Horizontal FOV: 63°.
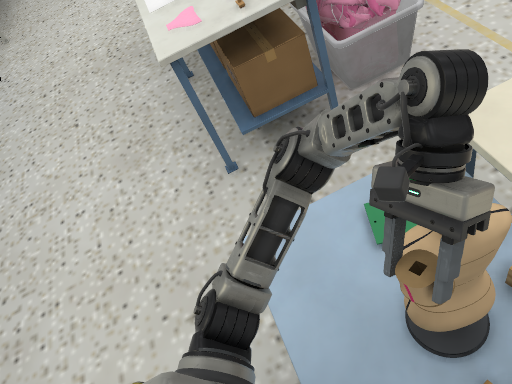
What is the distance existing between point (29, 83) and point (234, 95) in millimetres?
2635

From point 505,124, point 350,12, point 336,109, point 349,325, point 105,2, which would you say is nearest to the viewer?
point 336,109

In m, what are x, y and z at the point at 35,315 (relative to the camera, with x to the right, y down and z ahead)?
(-1.190, 0.667, 2.257)

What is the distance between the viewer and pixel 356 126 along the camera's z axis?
497 millimetres

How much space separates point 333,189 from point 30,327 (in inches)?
69.09

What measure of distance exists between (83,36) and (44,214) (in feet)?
7.93

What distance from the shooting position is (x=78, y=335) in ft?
6.86

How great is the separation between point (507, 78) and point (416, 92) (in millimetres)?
2271

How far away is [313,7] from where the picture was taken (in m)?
1.94

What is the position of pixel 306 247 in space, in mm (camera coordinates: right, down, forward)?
(139, 152, 1148)

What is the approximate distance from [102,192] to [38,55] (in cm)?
259.7

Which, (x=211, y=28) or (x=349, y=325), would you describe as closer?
(x=349, y=325)

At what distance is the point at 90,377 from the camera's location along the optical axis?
192.7 centimetres

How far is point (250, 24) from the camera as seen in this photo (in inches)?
90.25

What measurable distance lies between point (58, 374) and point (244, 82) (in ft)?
5.55

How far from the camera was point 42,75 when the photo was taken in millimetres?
4091

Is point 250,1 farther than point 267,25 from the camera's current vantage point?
No

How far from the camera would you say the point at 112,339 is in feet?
6.61

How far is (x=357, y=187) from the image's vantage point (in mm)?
1216

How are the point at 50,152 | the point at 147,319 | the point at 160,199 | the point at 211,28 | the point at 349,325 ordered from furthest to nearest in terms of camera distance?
the point at 50,152 → the point at 160,199 → the point at 147,319 → the point at 211,28 → the point at 349,325

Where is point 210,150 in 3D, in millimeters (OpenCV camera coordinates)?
(-286, -261, 2632)

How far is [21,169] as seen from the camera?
10.437 ft
